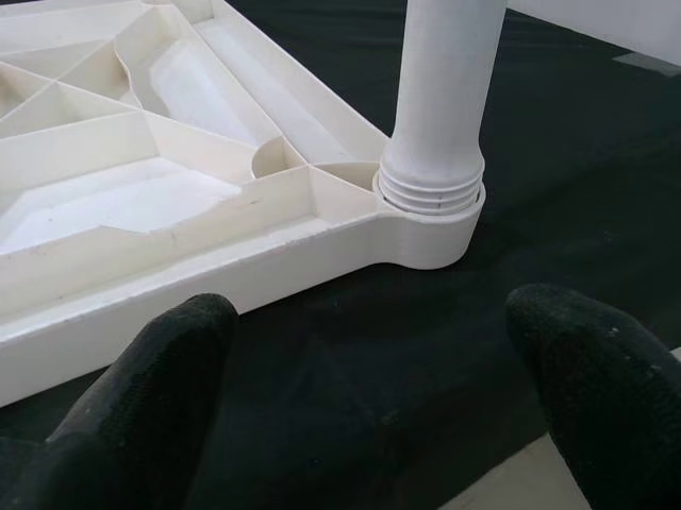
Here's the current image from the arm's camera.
Input: Give the 3D distance separating point (25, 38) and point (192, 353). (in centimetres)
Output: 50 cm.
Input: What's the straight distance from point (543, 368) over to point (401, 413) in centimetres?
Output: 10 cm.
Input: Need the closer of point (192, 353) and point (401, 413) to the camera.
Output: Point (192, 353).
Input: Between point (543, 368) and point (504, 215), what's closest to the camera?
Output: Point (543, 368).
Input: So how far away from us is point (571, 470) in this picture in centimetres?
Output: 8 cm.
Input: Find the distance between point (466, 308) and the camera. (in centimetres)
Output: 20 cm.
Input: Estimate the camera's range to point (25, 38). (in centimetres)
Output: 42 cm.
Input: Give me the direct distance from point (504, 215) to point (571, 470). (in centimetres)
Output: 19 cm.
